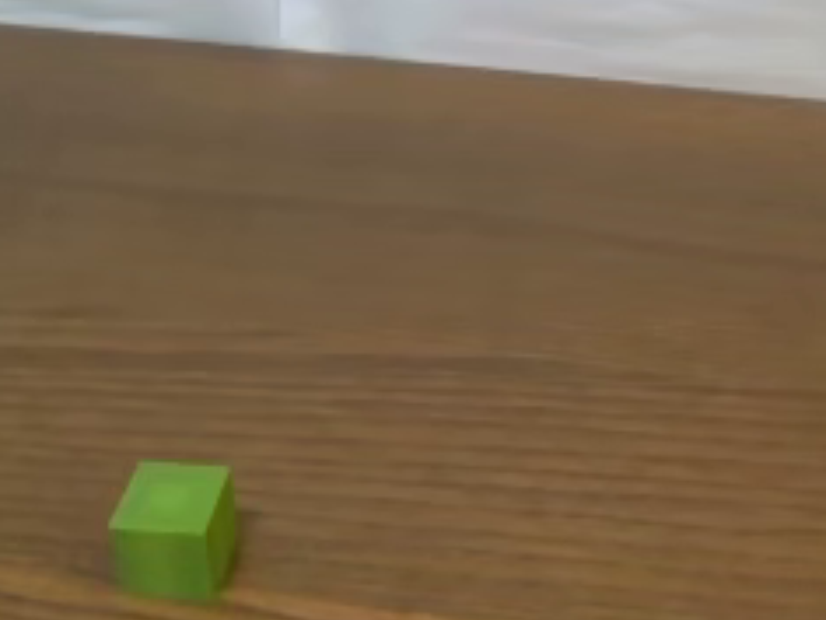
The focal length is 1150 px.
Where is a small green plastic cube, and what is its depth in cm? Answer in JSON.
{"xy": [173, 527], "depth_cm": 30.6}
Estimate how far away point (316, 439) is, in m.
0.376
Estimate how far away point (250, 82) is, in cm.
60.9
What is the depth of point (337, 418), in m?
0.387
